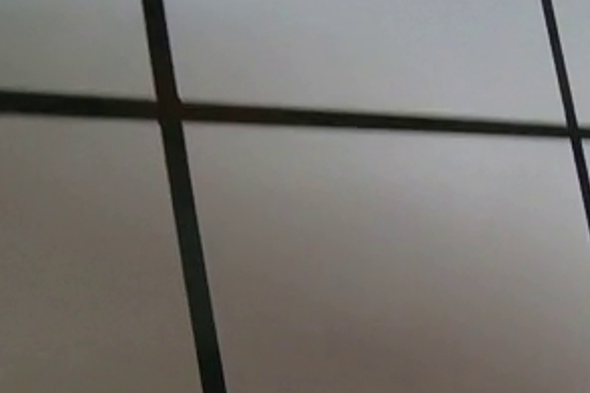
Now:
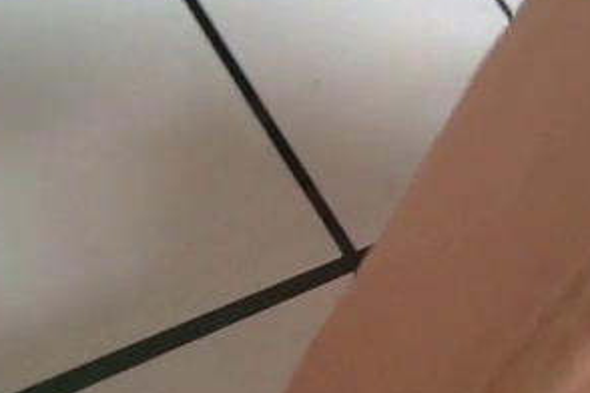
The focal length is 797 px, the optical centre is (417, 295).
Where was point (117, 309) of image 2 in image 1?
out of view
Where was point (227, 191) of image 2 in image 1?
out of view
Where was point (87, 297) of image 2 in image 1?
out of view
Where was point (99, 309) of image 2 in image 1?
out of view
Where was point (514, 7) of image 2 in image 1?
out of view
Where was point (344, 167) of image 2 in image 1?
out of view
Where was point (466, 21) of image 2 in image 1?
out of view
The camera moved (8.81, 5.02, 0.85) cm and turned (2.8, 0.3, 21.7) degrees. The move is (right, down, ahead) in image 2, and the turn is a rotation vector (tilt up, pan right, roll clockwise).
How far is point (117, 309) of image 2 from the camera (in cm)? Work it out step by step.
Match in image 1: out of view, so can't triangulate
Depth by eye ≈ 14.0 cm
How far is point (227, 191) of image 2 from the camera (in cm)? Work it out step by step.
Match in image 1: out of view, so can't triangulate
Depth by eye ≈ 16.3 cm
